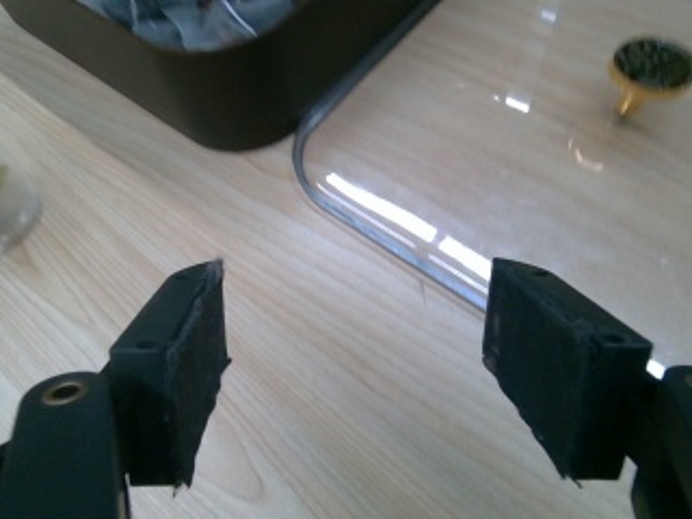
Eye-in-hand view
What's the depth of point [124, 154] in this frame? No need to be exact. Approx. 24 cm
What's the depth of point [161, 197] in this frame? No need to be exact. Approx. 23 cm
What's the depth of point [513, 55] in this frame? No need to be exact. Approx. 26 cm
